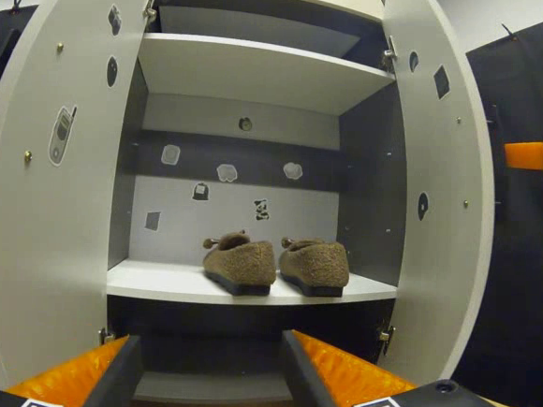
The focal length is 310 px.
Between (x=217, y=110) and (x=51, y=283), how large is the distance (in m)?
0.603

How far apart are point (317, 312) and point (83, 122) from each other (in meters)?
0.716

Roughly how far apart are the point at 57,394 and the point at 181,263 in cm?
66.0

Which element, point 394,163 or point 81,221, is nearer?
point 81,221

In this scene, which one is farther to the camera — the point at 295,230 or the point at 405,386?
the point at 295,230

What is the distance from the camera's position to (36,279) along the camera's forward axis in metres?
0.170

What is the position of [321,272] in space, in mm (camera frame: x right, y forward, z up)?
(76, 427, -114)

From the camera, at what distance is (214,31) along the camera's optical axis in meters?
0.625

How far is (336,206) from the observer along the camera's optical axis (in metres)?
0.794

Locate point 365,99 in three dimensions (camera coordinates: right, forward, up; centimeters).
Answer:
(23.3, 65.3, 27.3)

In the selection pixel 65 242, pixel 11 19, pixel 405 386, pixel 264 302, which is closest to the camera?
pixel 405 386

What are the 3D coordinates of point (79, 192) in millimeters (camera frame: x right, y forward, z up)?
(-195, 261, 13)

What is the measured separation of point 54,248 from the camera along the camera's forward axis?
20.6cm

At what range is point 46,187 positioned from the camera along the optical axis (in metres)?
0.185

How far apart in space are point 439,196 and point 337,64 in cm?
32.8

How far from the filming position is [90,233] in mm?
303

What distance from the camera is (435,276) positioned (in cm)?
41.5

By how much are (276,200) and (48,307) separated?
609 mm

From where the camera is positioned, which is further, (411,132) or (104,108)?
(411,132)

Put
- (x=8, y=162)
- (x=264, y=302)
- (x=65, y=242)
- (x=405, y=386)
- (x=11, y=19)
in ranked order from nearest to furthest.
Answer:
(x=405, y=386) → (x=8, y=162) → (x=65, y=242) → (x=264, y=302) → (x=11, y=19)

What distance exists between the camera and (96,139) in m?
0.297

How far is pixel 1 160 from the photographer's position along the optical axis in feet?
0.394

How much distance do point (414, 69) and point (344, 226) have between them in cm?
45.1
